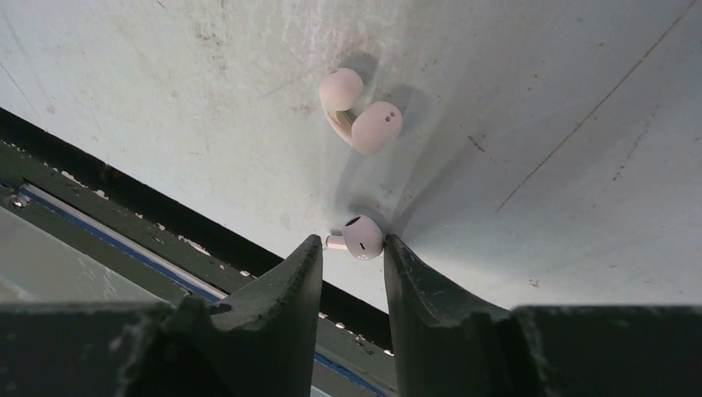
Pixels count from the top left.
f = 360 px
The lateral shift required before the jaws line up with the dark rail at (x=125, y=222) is 15.8 cm to the left.
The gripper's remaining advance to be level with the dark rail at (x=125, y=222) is 6.2 cm.
